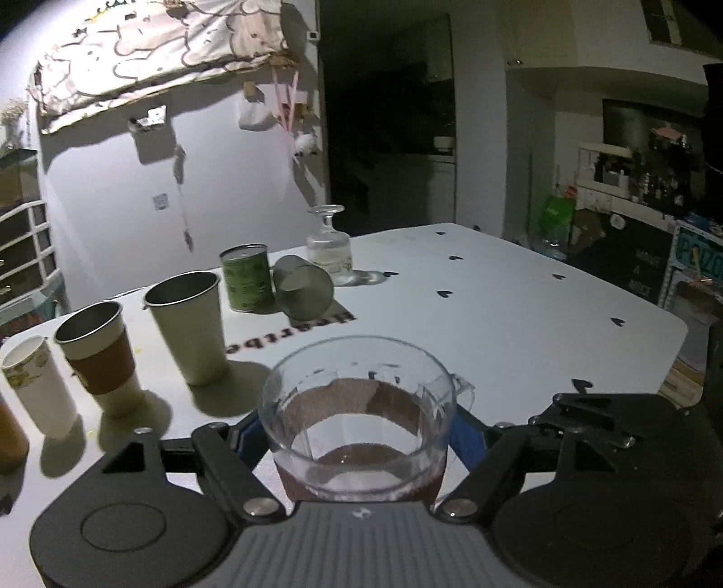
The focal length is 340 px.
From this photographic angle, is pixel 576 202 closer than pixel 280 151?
No

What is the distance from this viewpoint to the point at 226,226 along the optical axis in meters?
1.18

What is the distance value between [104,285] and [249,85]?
930mm

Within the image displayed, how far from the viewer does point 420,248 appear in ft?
2.30

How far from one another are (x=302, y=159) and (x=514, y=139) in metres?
1.23

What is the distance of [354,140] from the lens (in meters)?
2.96

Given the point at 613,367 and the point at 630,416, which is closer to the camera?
the point at 630,416

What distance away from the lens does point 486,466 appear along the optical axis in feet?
0.24

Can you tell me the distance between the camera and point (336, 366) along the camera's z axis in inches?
5.52

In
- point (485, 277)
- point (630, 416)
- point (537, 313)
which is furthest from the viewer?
point (485, 277)

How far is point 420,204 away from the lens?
239.7cm

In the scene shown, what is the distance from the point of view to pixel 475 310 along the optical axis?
45.0 cm

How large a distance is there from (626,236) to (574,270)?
3.497ft

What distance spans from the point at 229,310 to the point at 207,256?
33.54 inches

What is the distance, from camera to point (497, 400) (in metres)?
0.30

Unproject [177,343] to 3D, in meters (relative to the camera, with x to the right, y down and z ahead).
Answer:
(-0.180, 0.013, 0.294)

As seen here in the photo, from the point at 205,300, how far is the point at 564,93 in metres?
2.34

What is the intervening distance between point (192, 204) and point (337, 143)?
2456 mm

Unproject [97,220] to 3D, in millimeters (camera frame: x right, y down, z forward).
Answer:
(-965, -400, 898)

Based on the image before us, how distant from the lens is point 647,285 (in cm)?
114.4

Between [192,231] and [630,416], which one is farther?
[192,231]

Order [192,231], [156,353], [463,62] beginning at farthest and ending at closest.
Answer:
[463,62], [192,231], [156,353]

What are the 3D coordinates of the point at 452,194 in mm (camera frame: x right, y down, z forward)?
(607, -910, 2082)
